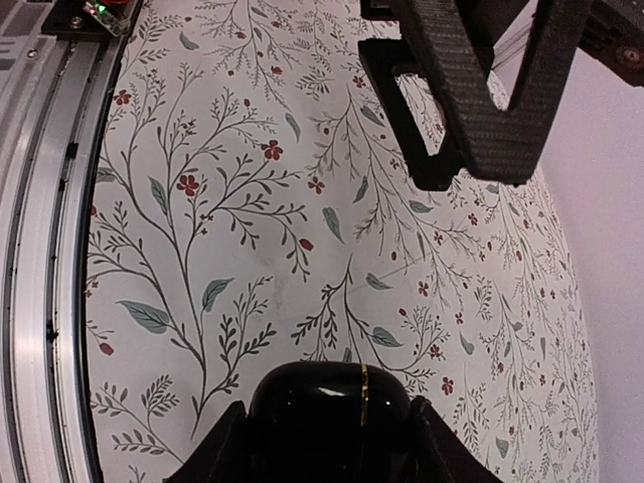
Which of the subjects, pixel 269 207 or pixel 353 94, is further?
pixel 353 94

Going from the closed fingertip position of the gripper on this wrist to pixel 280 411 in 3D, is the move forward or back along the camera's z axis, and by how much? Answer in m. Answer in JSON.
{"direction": "back", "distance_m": 0.018}

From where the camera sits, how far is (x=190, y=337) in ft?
0.626

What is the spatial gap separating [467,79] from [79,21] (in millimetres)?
314

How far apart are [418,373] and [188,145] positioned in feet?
0.837

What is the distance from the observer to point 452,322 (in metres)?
0.305

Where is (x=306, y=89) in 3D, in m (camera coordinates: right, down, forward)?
(-0.017, -0.147, 0.314)

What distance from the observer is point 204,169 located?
9.16 inches

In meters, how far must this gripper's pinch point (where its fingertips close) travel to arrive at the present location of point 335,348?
0.145

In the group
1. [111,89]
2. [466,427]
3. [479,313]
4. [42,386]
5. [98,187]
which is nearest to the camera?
[42,386]

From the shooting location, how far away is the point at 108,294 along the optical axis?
0.570ft

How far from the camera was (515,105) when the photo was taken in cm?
6.3

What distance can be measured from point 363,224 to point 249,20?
0.823ft

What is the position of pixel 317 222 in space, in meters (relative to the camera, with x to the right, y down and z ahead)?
(-0.005, -0.013, 0.266)

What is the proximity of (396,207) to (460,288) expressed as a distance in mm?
105

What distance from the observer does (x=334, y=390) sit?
7.7 centimetres

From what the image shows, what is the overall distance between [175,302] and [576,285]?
63.4 cm

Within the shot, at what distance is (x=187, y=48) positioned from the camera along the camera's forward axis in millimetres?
260

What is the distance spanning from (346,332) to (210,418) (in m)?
0.114

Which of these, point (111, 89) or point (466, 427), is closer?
point (111, 89)

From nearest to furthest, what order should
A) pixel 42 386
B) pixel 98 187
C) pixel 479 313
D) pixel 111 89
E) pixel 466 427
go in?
1. pixel 42 386
2. pixel 98 187
3. pixel 111 89
4. pixel 466 427
5. pixel 479 313

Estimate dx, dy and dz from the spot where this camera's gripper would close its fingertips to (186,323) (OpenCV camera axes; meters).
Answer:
(-0.084, -0.002, 0.099)

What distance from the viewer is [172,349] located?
7.20 inches

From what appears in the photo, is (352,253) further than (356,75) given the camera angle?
No

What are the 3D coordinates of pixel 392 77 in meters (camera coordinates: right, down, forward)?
(0.032, -0.075, 0.145)

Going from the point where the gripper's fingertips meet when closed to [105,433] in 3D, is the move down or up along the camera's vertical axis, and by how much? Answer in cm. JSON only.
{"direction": "down", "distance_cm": 5.7}

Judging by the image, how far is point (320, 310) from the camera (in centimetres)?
24.1
